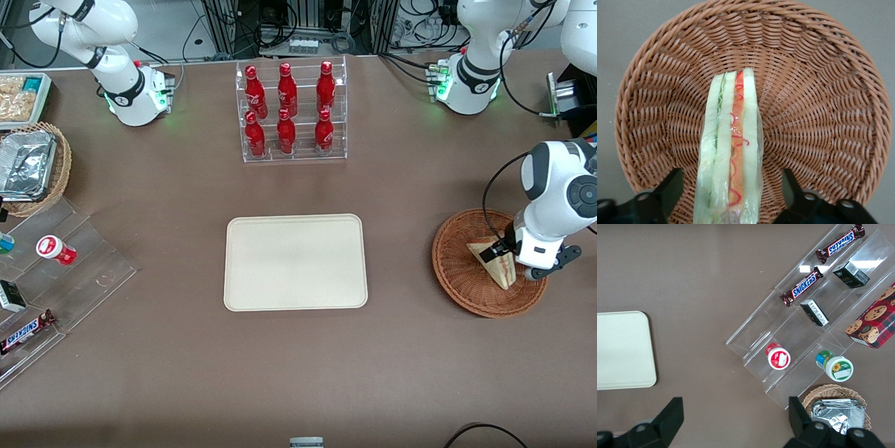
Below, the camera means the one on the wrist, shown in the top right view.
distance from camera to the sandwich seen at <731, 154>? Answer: 5.8 in.
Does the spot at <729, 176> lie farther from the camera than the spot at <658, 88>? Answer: No.
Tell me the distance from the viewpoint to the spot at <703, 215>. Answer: 5.1 in.
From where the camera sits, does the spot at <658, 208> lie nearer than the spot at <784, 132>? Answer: Yes.
